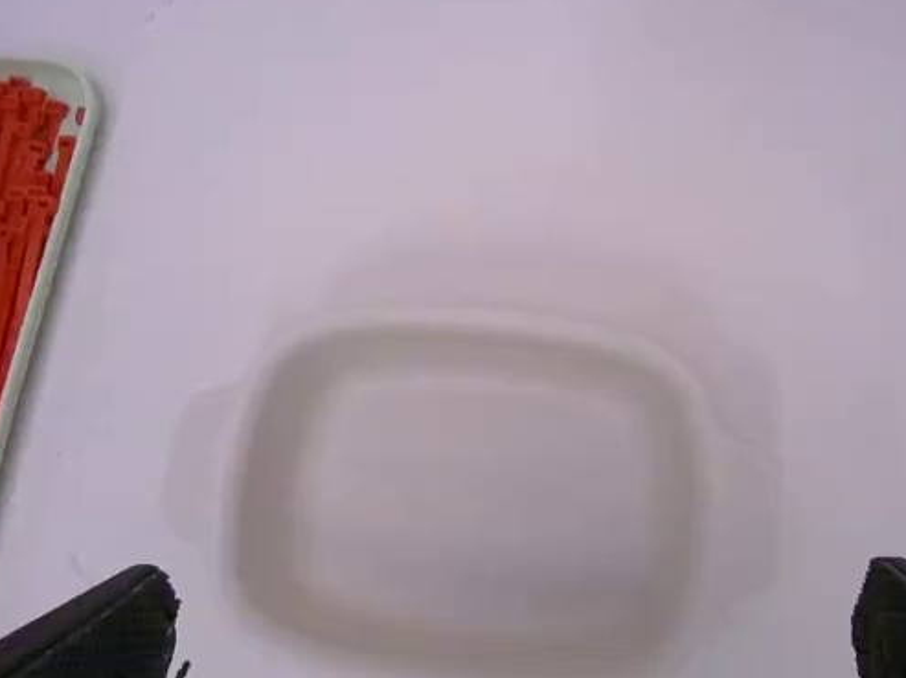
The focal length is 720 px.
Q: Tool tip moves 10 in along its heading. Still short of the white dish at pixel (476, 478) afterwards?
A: no
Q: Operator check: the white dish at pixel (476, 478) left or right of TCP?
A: Left!
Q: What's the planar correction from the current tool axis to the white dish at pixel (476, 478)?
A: Left: 0.7 in, then down: 4.7 in
